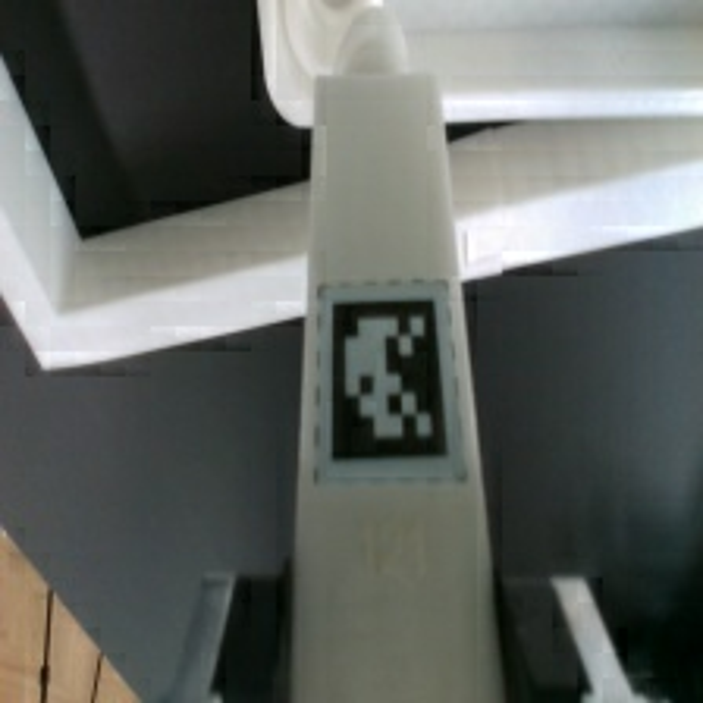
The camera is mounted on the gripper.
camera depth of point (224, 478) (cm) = 33.5
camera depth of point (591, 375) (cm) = 28.8
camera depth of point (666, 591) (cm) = 39.5
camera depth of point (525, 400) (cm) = 29.8
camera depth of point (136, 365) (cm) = 28.7
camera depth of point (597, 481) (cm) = 33.3
